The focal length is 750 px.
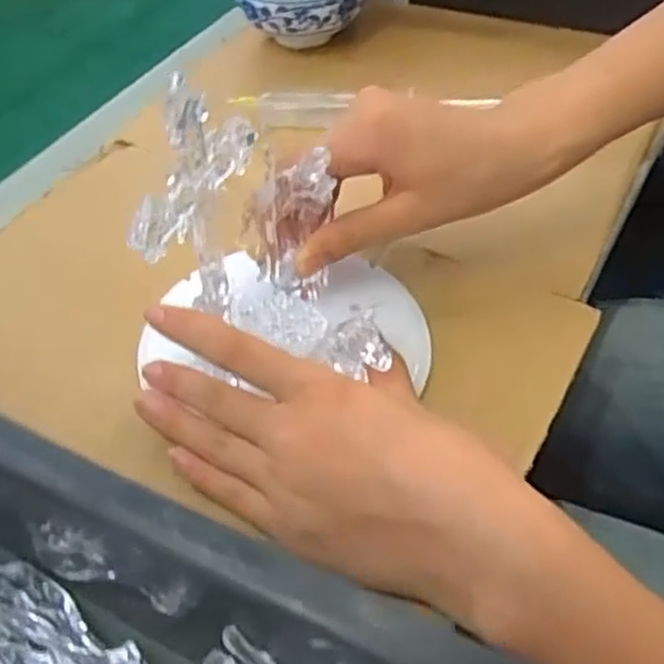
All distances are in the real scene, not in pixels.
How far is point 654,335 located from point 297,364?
0.267 meters

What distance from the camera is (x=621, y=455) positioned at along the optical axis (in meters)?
0.448

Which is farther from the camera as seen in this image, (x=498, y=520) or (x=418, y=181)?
(x=418, y=181)

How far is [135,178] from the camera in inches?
17.26

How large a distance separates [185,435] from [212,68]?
312mm

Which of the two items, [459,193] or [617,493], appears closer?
[459,193]

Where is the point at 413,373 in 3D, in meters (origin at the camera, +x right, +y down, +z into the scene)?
(0.035, 0.018, 0.333)

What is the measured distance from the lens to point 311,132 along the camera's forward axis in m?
0.470

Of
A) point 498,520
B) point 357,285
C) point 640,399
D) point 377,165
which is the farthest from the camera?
point 640,399

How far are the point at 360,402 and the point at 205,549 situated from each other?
9.7 centimetres

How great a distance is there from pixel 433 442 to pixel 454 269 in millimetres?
144

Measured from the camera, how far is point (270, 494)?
0.282 metres

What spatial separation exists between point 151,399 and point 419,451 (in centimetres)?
11.9

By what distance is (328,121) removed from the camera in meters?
0.465

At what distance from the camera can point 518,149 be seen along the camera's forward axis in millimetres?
334

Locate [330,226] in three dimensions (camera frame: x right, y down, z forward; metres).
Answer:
(-0.001, -0.047, 0.337)

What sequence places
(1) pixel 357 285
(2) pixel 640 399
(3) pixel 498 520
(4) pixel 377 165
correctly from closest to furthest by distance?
(3) pixel 498 520, (4) pixel 377 165, (1) pixel 357 285, (2) pixel 640 399

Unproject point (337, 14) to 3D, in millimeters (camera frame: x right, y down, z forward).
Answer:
(4, -213, 495)

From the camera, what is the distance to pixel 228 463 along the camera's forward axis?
0.295m

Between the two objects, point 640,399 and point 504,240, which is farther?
point 640,399

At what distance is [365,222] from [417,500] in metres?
0.131

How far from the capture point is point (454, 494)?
25.6cm

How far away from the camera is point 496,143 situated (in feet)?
1.088
